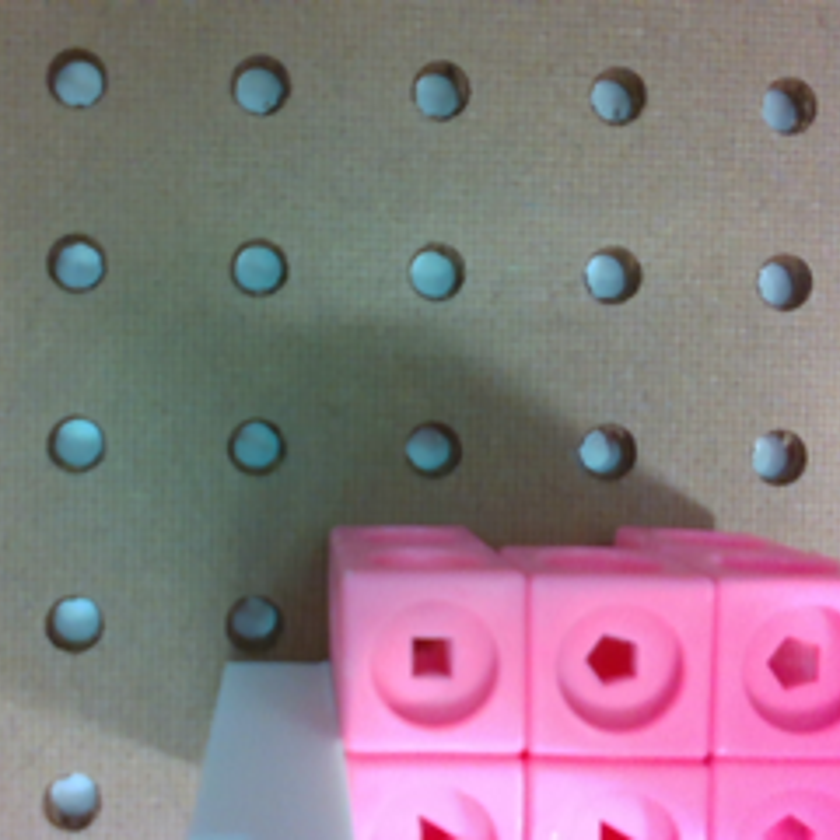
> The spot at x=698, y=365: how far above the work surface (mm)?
0
